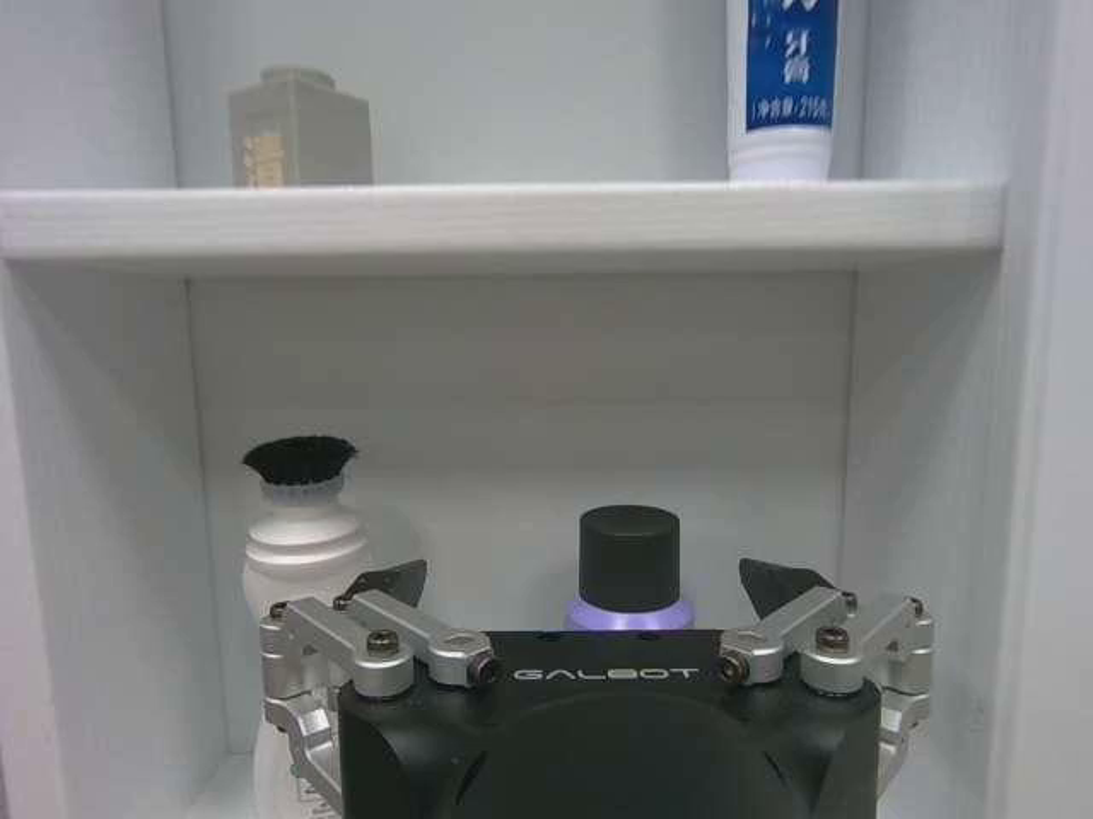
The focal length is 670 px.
The Euclidean distance from the blue-and-white tube to the black cap measures 16.1 cm.
The width of the black cap is 3.2 cm.
The image puts the grey bottle at a depth of 20.5 cm.
The image puts the blue-and-white tube at a depth of 21.2 cm.
